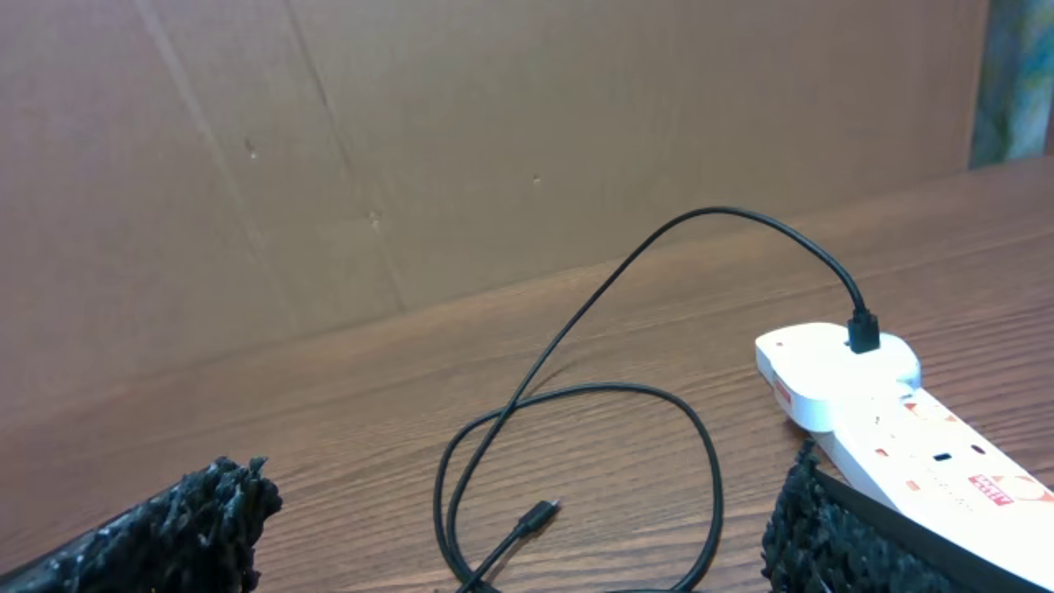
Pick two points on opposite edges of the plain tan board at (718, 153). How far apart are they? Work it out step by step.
Actual size ≈ 68.4 cm
Endpoints: (349, 153), (967, 153)
Size in pixels = 967 − 349 = 618 px
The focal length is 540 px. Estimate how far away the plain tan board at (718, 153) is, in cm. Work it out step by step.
Depth = focal length × actual size / size in pixels = 540 × 68.4 / 618 = 59.8 cm
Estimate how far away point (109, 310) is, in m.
0.654
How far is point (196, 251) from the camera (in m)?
0.625
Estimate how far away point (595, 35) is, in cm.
53.5
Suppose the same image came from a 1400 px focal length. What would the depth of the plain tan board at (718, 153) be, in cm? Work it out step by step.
Depth = focal length × actual size / size in pixels = 1400 × 68.4 / 618 = 155.0 cm
